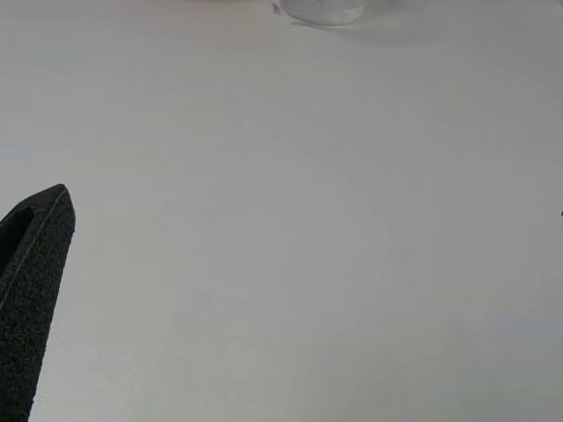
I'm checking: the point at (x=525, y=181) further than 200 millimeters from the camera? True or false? True
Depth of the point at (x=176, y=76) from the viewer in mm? Around 403 millimeters
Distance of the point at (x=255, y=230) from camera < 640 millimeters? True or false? True
